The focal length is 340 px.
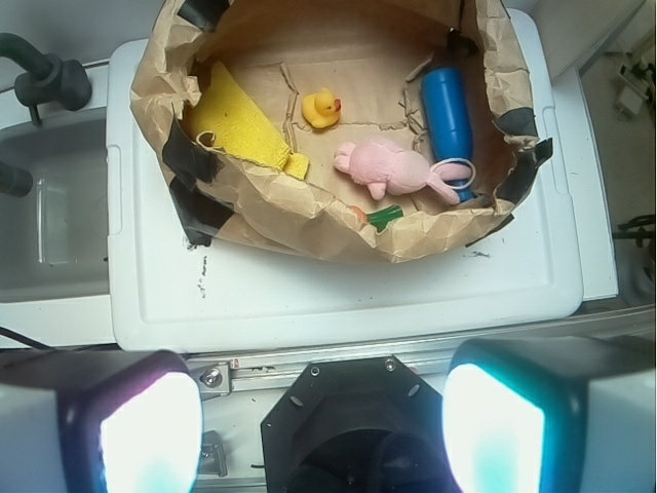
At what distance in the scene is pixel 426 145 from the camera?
0.276 metres

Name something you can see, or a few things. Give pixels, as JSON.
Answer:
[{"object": "basin", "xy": [56, 221]}, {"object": "yellow cloth", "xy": [237, 123]}, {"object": "white lid", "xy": [339, 293]}]

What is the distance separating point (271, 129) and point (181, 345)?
0.192 m

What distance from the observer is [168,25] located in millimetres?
188

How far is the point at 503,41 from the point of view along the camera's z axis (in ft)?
0.618

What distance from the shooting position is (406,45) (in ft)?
0.923

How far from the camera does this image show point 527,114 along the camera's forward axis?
0.584ft

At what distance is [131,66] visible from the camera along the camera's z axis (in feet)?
0.971

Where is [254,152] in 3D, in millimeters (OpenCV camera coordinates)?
(-45, -77, 263)

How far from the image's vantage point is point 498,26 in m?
0.190

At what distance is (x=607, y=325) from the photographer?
0.281 m

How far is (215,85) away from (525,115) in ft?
0.738

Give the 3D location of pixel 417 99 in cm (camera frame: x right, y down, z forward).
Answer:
(8.9, -12.8, 28.1)
